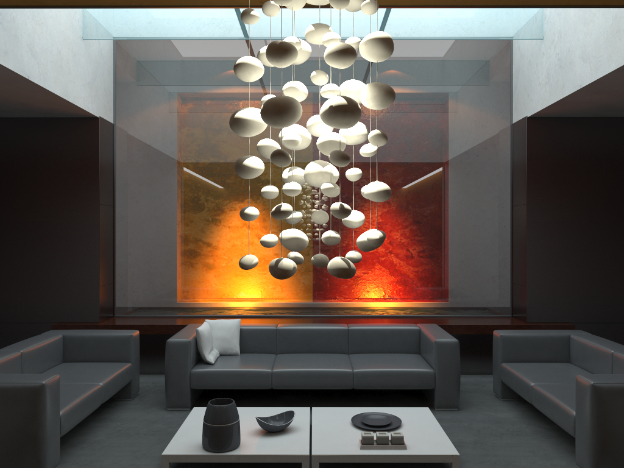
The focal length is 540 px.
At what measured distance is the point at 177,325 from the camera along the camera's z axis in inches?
244

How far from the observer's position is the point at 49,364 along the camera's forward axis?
5004mm

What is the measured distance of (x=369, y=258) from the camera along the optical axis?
266 inches

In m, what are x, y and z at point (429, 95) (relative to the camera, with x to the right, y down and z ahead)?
(1.48, -1.73, 6.77)

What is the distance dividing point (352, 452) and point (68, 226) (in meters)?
4.36

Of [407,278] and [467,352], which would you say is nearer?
[467,352]

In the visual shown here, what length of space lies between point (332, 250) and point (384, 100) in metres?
4.73

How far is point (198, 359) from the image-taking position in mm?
5308

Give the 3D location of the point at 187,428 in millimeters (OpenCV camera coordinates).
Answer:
(-956, 1489, 4146)

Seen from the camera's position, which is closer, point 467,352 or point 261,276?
point 467,352

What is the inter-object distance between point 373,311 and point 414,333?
1.14m

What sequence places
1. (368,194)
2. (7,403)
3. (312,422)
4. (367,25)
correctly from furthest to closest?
1. (367,25)
2. (312,422)
3. (7,403)
4. (368,194)

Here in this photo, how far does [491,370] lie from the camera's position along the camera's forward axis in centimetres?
629

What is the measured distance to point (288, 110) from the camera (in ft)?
6.31

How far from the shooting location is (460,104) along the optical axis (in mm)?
6766

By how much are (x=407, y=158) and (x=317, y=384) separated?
10.3 ft

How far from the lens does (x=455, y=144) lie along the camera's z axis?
677cm

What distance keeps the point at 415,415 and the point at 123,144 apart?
4760 millimetres

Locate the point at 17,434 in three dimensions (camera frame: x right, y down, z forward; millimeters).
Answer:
(-1928, 1313, 3543)

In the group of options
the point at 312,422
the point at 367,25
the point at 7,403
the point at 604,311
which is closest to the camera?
the point at 7,403

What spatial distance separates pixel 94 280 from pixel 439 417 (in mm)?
4105

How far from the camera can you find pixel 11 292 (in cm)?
630

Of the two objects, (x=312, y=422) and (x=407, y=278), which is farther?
(x=407, y=278)
